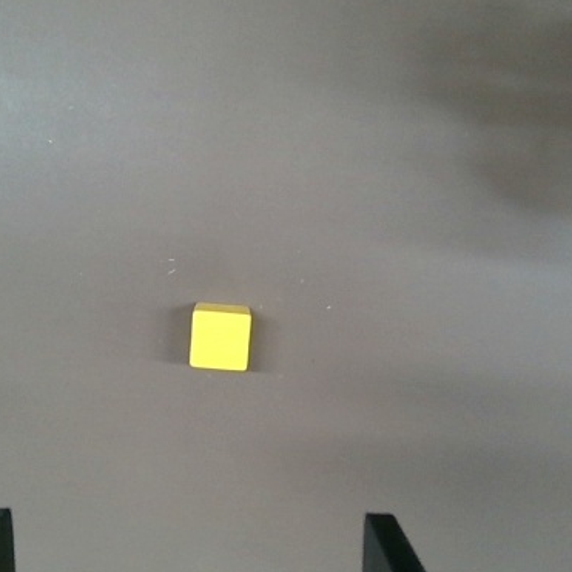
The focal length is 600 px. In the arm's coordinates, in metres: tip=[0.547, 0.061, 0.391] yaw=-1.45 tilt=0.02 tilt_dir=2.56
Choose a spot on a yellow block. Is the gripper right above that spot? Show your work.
Yellow block: at (221, 327)
Going straight down, the gripper lands at: (222, 327)
Offset right in the image ≈ -0.001 m
Offset up in the image ≈ 0.000 m
Image right, in the arm's axes = (cos(yaw), sin(yaw)) = (cos(-1.45), sin(-1.45)) = (0.121, -0.993)
Image up, in the arm's axes = (-sin(yaw), cos(yaw)) = (0.993, 0.121)
Move = offset right · image right + offset up · image up = -0.001 · (0.121, -0.993) + 0.000 · (0.993, 0.121) = (0.000, 0.001) m
Target = tip + move = (0.547, 0.061) + (0.000, 0.001) = (0.547, 0.062) m
Length of the move = √(0.000² + 0.001²) = 0.001 m
Lined up (within 0.02 m)? 0.001 < 0.02, so yes
